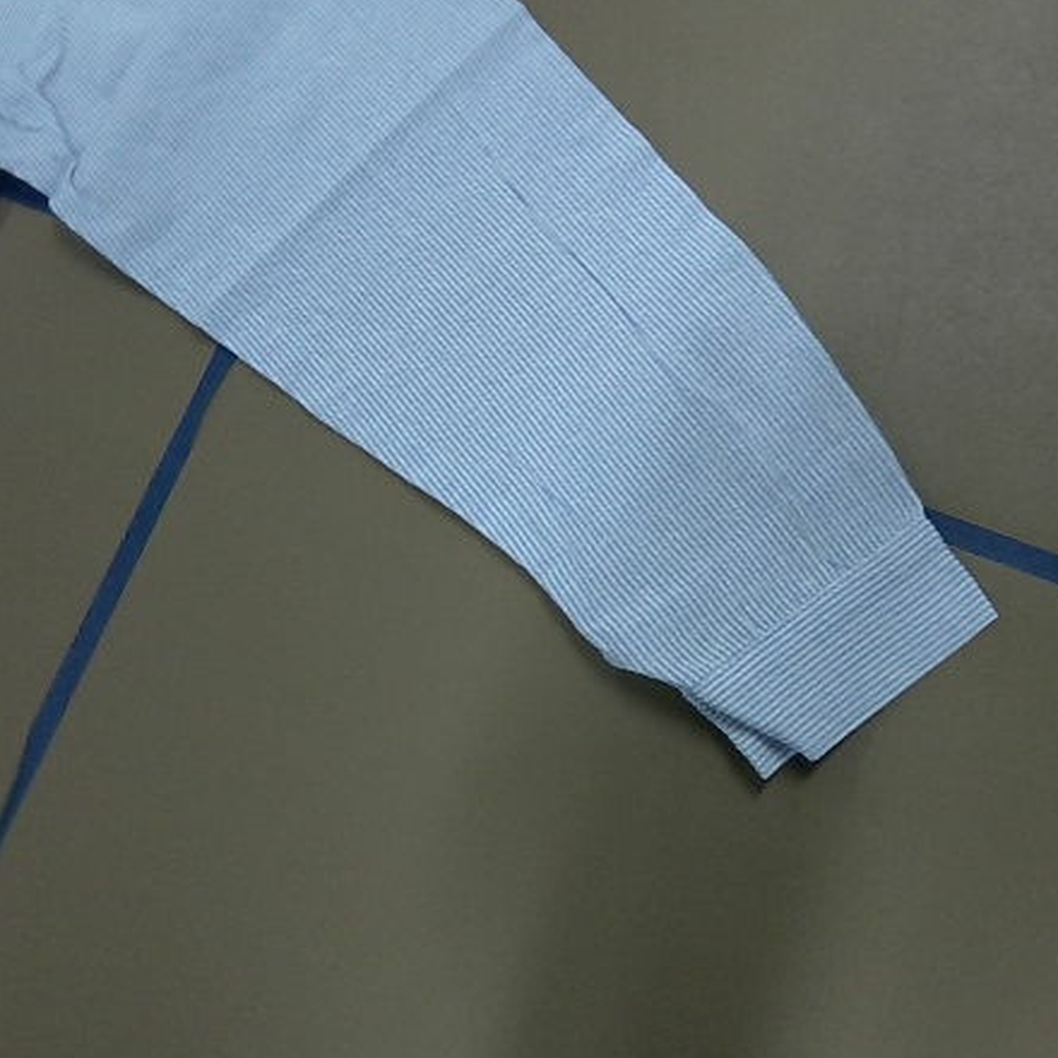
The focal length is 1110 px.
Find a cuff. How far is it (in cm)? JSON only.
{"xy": [809, 681], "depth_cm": 38.4}
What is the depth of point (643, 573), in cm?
40.0
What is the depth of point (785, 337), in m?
0.410
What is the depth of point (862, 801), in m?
0.381
